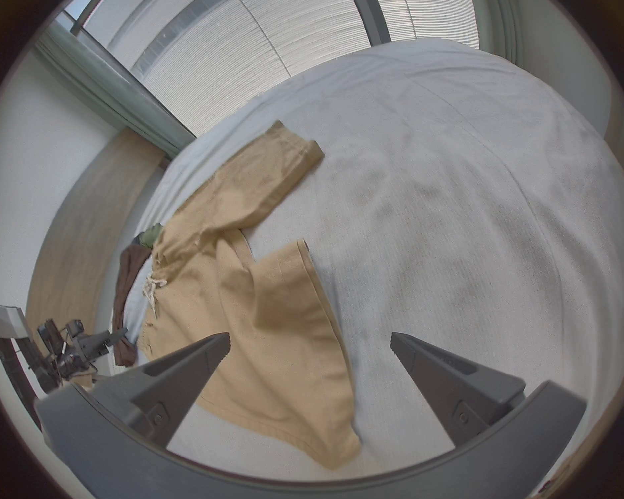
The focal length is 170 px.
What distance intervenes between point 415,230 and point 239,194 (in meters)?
0.283

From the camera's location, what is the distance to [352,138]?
0.753 feet

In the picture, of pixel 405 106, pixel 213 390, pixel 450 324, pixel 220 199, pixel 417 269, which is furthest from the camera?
pixel 220 199

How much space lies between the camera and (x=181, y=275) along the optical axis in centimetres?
27.5

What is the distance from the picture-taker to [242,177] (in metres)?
0.316

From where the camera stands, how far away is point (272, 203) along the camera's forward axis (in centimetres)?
23.4

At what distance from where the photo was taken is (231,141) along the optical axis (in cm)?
47.1

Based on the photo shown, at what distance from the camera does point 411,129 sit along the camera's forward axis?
19.1 centimetres

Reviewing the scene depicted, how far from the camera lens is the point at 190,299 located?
22.6cm

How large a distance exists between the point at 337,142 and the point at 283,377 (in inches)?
12.15

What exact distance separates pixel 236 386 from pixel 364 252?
20.9cm

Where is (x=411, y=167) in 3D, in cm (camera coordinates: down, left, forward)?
(-9.0, -11.0, 16.4)

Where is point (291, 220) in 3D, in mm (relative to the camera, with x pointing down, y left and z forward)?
(-37, 26, 216)

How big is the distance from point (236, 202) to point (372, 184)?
0.707 feet

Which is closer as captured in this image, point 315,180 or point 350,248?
point 350,248

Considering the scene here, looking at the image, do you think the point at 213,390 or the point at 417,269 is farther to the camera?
the point at 213,390

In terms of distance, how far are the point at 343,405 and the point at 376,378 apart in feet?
0.110

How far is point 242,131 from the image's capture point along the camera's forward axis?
18.69 inches

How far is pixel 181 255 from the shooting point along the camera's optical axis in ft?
0.920

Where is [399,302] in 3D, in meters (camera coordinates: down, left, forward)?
(0.043, -0.071, 0.128)

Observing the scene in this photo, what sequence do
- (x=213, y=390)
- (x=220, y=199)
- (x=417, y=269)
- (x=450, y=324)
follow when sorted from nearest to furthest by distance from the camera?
(x=450, y=324)
(x=417, y=269)
(x=213, y=390)
(x=220, y=199)

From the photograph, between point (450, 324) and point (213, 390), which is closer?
point (450, 324)

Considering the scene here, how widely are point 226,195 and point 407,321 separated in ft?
1.143
